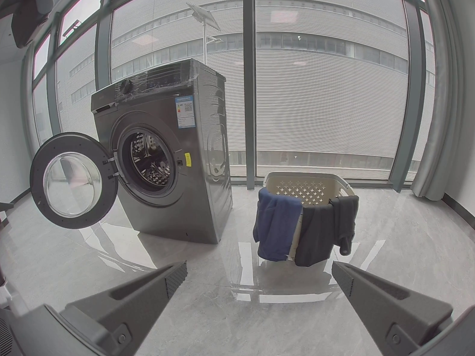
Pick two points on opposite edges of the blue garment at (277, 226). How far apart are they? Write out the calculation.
True size ≈ 15.1 cm
Opposite edges: (255, 220), (294, 232)
Size in the image = √((294 - 255)² + (232 - 220)²) = 41 px
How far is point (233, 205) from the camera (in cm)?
112.2
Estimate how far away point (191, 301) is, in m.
0.508
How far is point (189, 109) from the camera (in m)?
0.473
